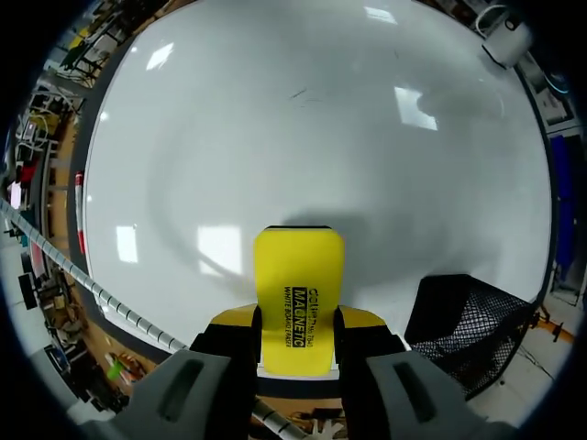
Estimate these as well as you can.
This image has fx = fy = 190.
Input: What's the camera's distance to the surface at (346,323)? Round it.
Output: 0.08 m
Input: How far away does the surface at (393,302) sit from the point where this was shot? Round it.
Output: 0.14 m
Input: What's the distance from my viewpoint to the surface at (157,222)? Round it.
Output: 0.15 m
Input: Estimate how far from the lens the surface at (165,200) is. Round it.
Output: 0.15 m
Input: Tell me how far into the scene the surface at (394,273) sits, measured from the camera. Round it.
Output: 0.14 m
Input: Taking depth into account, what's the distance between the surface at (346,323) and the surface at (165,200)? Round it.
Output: 0.17 m
